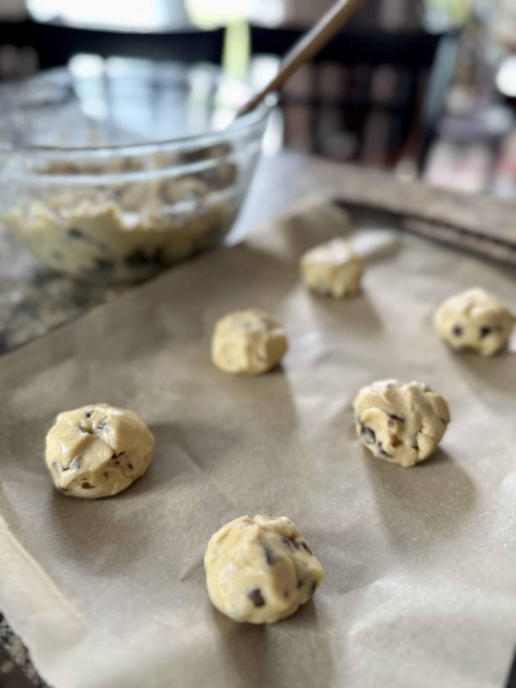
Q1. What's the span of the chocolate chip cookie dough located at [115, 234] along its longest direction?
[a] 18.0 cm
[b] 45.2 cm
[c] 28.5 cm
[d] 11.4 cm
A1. [a]

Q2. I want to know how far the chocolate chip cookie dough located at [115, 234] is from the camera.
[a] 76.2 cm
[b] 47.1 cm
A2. [a]

